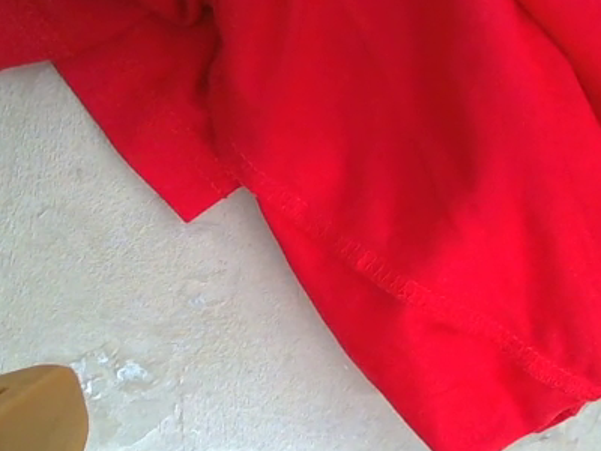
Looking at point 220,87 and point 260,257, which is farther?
point 260,257

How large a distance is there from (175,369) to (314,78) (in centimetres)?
10.3

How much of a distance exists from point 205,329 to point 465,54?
0.12 m

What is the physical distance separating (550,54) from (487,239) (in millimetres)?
65

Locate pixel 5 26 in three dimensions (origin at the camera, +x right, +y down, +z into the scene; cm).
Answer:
(-7.8, -5.3, 15.9)

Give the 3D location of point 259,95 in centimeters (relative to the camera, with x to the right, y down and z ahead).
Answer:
(-1.2, -3.8, 17.1)

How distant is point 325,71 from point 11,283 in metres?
0.11

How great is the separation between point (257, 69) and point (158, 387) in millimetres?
105

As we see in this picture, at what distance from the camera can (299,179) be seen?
0.18m

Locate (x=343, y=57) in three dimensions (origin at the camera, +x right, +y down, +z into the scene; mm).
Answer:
(13, -50, 171)

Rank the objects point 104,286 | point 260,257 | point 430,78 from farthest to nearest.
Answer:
point 260,257 → point 104,286 → point 430,78

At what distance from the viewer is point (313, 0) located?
16.6 centimetres

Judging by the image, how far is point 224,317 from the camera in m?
0.20

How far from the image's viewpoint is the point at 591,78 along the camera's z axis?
18.3cm

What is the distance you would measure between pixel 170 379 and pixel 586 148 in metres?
0.15

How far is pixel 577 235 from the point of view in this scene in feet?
0.58

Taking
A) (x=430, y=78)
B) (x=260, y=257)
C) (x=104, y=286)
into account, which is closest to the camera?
(x=430, y=78)

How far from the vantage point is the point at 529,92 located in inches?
6.56

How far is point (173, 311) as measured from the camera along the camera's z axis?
196 mm

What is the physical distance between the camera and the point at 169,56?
0.589ft

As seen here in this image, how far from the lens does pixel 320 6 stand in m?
0.17

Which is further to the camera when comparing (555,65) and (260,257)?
(260,257)
